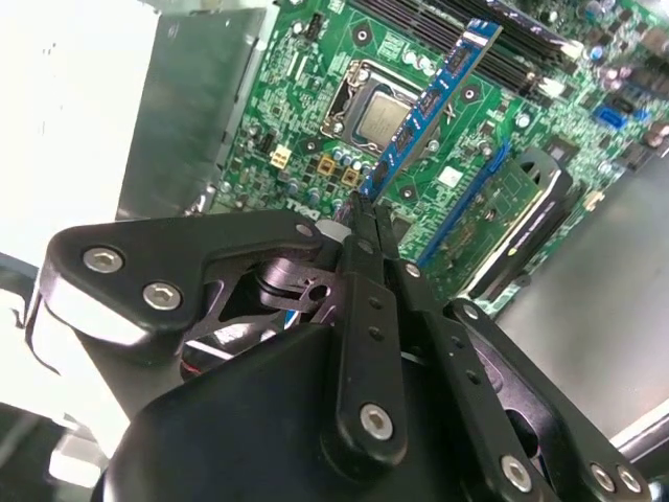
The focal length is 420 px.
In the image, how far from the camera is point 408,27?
23.7 centimetres

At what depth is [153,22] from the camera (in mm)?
121

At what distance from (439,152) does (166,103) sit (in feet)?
0.59

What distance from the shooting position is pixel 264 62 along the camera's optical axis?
25.7 centimetres

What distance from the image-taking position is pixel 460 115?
10.37 inches

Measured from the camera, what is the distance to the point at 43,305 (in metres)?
0.07

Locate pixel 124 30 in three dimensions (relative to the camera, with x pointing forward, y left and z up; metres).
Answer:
(0.122, 0.062, 0.065)

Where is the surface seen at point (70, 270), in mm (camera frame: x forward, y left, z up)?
(69, 44, -4)

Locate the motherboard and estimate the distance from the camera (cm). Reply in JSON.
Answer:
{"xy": [303, 126], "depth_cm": 27.5}

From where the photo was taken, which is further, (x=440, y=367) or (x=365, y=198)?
(x=365, y=198)

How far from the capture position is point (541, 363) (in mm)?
274

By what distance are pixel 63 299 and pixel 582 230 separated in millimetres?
314

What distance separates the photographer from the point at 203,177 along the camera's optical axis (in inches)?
11.16

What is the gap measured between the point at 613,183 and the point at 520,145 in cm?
7.1

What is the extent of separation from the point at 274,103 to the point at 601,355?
0.25m

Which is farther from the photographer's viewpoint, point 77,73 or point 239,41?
point 239,41

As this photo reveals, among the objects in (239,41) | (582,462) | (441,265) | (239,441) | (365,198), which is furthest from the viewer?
(441,265)

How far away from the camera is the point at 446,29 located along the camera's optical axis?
23.8cm
